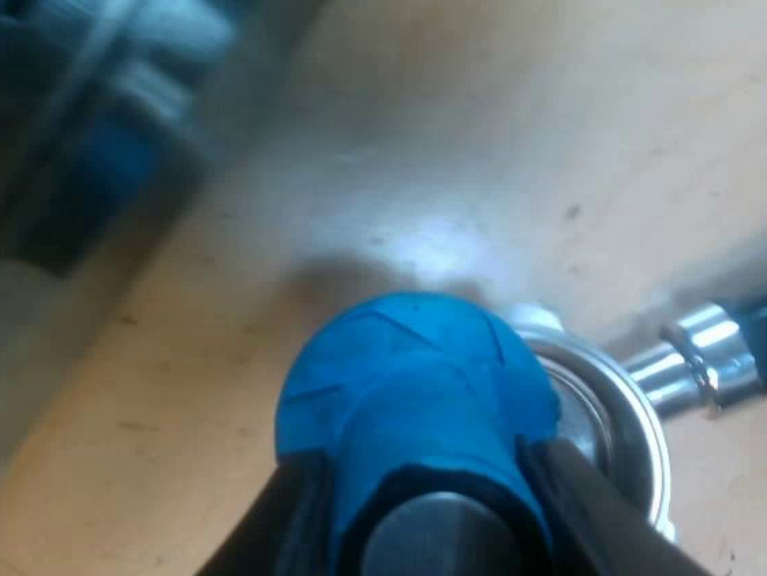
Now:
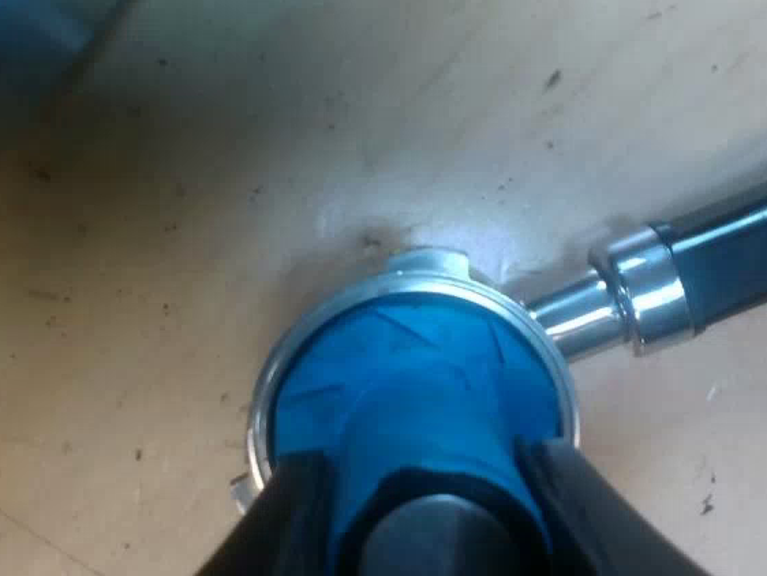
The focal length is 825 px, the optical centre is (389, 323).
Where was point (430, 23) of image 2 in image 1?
[463, 170]
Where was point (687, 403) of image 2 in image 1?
[706, 487]
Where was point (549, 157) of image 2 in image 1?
[572, 278]
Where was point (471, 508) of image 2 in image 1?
moved
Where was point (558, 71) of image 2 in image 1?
[577, 205]
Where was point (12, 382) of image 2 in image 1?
[108, 505]
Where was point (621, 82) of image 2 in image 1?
[633, 210]
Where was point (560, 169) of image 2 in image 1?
[583, 289]
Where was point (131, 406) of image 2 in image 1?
[213, 519]
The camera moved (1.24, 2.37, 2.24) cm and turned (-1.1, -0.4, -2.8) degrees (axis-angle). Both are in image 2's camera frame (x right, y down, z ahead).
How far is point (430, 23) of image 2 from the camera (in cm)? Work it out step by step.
Same point in image 1: (463, 170)
Lens distortion: small
Without the rotation = (463, 170) rotated by (1.1, 0.4, 2.8) degrees = (477, 157)
Shift in y = 157 - 23 = 134 px
Pixels from centre = 157 - 323 = -166 px
Depth = (focal length * move down - pixels from centre * move ahead) / shift = (825 * 2.37 - (-166) * 2.24) / 134 = (1955.25 - (-371.84)) / 134 = 2327.09 / 134 = 17.4 cm
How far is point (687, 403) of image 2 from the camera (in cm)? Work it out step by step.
Same point in image 1: (706, 487)
Lens distortion: small
Without the rotation = (706, 487) rotated by (1.1, 0.4, 2.8) degrees = (703, 486)
Shift in y = 486 - 403 = 83 px
Pixels from centre = 486 - 323 = 163 px
Depth = (focal length * move down - pixels from centre * move ahead) / shift = (825 * 2.37 - 163 * 2.24) / 83 = (1955.25 - 365.12) / 83 = 1590.13 / 83 = 19.2 cm
